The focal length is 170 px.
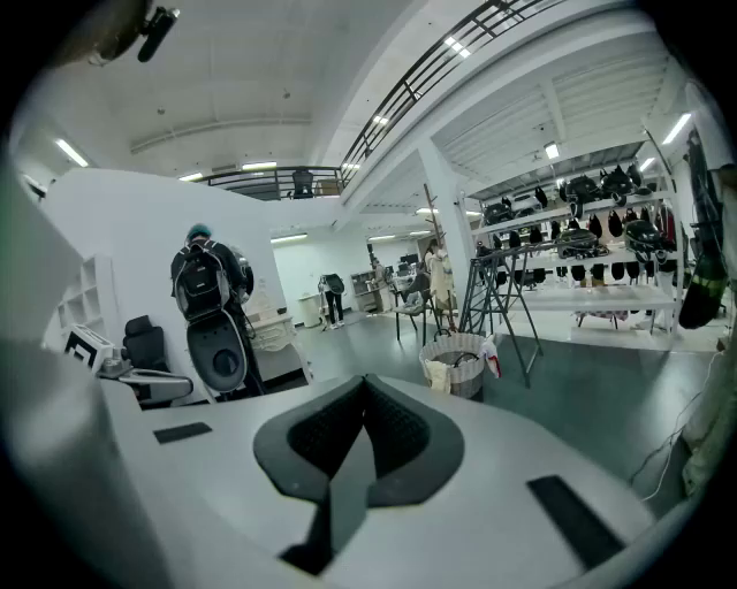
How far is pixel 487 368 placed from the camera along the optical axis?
121.7 cm

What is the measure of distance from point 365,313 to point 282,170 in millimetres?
3992

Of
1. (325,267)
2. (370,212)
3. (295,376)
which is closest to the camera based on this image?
(295,376)

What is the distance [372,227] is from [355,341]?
4.228m

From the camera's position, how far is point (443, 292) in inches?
66.68

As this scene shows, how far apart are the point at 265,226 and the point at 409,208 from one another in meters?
4.195

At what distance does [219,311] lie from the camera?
854 millimetres

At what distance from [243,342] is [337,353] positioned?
1.495 meters

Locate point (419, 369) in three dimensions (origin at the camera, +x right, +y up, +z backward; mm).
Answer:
(462, -724, -1488)

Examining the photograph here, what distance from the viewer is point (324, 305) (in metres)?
3.963

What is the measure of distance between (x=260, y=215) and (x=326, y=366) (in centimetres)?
194.0

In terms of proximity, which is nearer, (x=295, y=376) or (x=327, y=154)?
(x=295, y=376)

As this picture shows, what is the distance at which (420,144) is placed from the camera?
1736 millimetres

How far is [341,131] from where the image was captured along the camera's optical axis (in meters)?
3.583

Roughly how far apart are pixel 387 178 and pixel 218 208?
240.4 cm

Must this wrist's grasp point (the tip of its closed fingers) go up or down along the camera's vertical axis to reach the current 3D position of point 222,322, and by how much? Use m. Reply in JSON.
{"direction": "down", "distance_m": 0.139}

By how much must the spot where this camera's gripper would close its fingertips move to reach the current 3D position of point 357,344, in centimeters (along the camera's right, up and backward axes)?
(-16.1, -73.1, -237.5)

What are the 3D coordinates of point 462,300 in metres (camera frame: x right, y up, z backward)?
(1.083, -0.118, -1.897)

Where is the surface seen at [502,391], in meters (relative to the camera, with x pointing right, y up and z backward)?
(0.909, -0.689, -0.924)

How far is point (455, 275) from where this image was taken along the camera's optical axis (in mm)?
1907

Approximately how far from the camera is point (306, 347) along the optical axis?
2.784 metres

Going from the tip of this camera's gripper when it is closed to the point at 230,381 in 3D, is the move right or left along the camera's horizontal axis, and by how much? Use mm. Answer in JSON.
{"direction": "left", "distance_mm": 811}

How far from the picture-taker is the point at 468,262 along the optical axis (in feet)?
5.751

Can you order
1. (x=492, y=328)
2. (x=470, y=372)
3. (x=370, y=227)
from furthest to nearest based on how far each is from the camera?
(x=370, y=227) > (x=492, y=328) > (x=470, y=372)

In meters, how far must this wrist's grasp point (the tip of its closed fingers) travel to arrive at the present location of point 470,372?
0.996

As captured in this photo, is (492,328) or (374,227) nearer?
(492,328)
